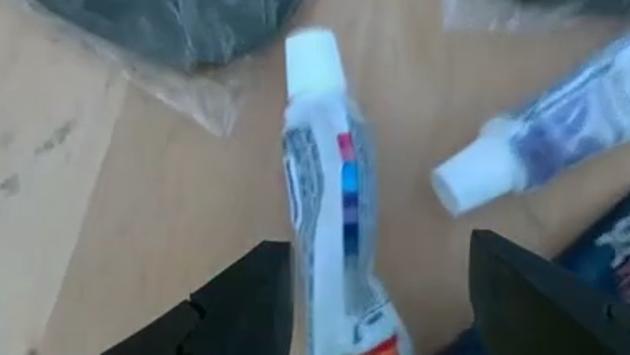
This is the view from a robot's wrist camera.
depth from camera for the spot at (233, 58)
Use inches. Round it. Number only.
6

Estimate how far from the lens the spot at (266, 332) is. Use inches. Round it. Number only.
3

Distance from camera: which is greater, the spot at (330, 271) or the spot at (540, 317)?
spot at (330, 271)

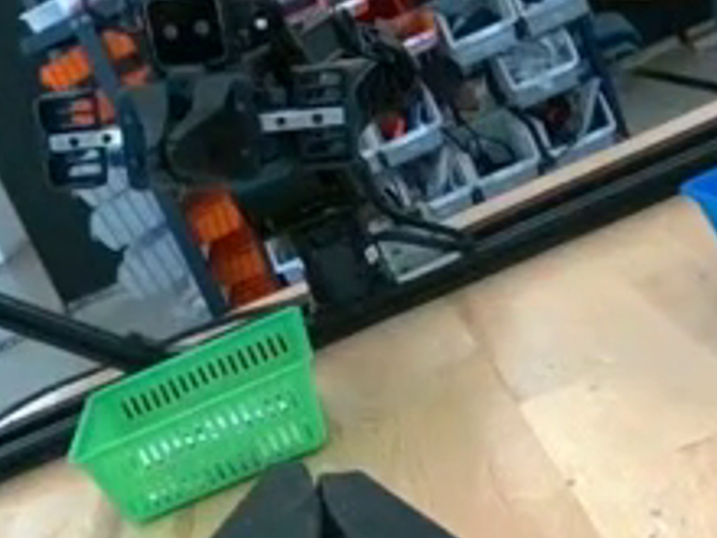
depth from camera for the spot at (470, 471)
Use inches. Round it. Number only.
20

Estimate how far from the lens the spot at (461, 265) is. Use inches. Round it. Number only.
30

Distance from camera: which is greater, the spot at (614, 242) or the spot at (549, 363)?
spot at (614, 242)

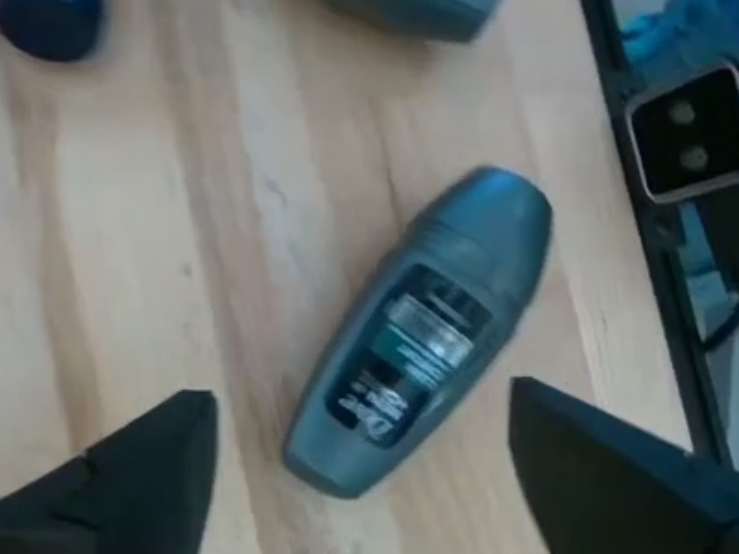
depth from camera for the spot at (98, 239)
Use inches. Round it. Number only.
7

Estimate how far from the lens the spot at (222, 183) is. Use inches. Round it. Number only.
8

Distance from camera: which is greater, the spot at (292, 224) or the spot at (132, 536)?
spot at (292, 224)

